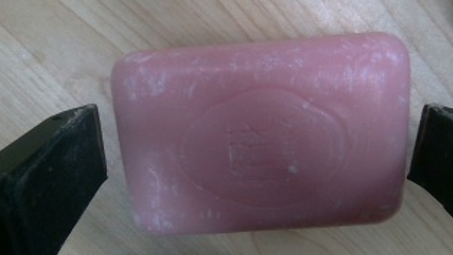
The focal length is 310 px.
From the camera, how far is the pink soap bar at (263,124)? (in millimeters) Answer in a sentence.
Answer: In camera coordinates, the pink soap bar at (263,124) has a depth of 67 millimeters.
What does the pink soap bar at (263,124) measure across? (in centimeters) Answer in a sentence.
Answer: Width-wise, the pink soap bar at (263,124) comes in at 6.7 centimeters.
